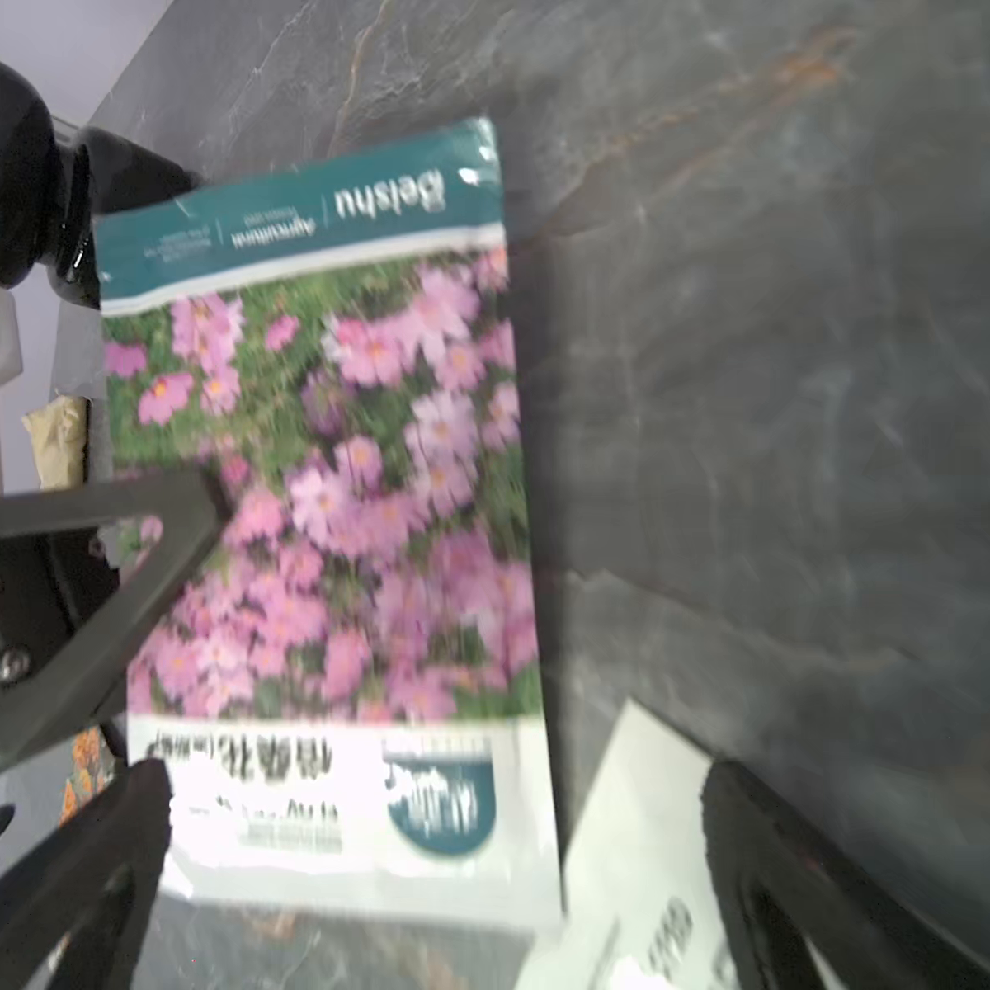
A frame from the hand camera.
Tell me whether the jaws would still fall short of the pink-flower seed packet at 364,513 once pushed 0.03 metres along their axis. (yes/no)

yes

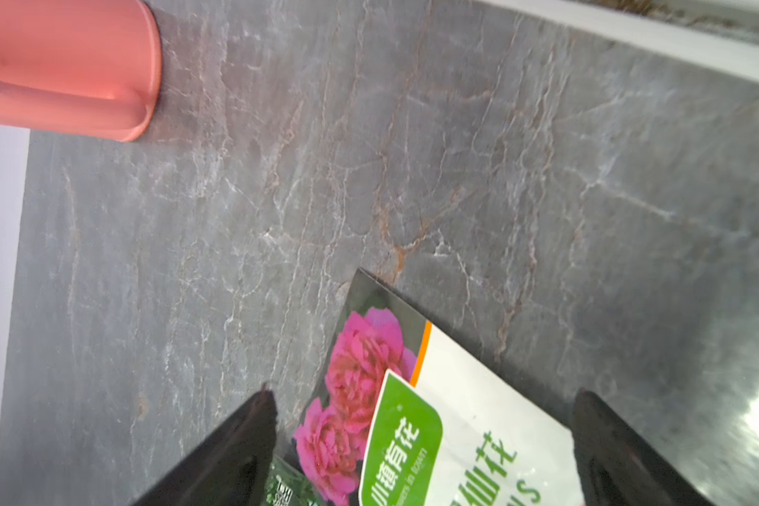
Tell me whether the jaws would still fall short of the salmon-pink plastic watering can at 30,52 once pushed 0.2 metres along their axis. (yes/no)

no

